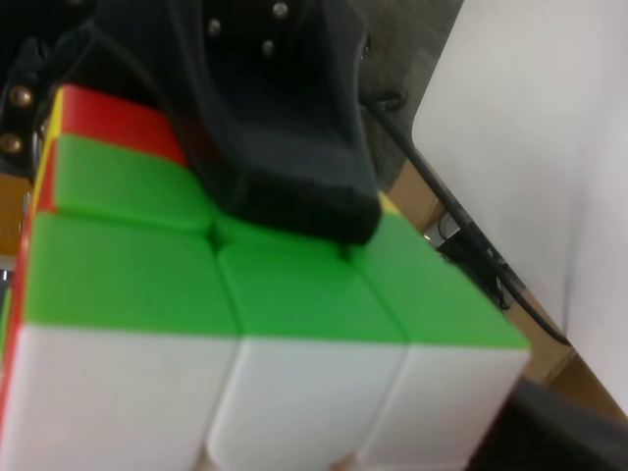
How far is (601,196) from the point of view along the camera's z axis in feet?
1.324

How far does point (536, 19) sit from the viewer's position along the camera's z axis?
401 mm

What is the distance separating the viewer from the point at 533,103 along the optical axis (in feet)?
1.387

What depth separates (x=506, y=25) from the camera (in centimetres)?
43.1

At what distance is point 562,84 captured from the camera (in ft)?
1.281

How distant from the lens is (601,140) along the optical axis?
38.3 centimetres

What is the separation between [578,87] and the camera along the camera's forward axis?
379 millimetres

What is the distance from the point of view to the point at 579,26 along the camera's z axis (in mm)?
366

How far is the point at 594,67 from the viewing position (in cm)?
36.1
